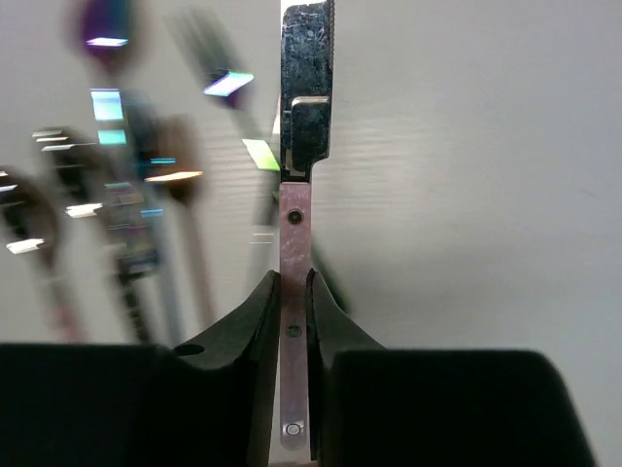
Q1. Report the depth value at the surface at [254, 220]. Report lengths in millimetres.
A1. 255 mm

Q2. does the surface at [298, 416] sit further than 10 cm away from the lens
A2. yes

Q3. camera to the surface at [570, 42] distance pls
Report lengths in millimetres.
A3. 227 mm

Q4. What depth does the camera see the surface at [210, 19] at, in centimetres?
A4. 25.2 cm

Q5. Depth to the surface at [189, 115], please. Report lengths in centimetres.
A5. 25.7 cm

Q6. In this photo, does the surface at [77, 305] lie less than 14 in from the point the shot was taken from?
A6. yes

